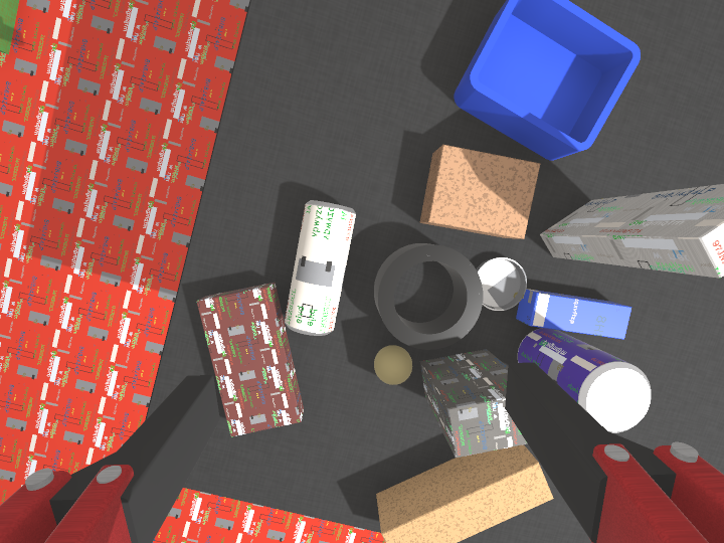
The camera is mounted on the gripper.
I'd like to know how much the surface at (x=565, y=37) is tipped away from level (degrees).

90°

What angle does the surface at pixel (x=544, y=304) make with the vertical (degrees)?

90°

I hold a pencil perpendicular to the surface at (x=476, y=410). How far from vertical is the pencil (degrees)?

0°

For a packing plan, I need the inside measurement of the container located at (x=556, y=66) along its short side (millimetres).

98 millimeters

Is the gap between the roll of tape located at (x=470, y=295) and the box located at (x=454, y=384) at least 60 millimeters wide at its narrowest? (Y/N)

N

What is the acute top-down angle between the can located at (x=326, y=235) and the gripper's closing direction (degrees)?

77°

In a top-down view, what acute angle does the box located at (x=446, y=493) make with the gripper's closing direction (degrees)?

22°

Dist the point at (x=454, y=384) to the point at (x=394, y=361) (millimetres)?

65 millimeters

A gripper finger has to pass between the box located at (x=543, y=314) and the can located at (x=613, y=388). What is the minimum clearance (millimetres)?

4 millimeters

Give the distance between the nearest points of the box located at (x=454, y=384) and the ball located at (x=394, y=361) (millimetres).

14 millimeters

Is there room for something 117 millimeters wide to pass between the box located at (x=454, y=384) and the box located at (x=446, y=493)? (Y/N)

N

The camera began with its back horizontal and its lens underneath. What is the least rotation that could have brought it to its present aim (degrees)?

7°

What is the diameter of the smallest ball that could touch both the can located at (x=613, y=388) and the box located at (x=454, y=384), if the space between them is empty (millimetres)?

34 millimeters

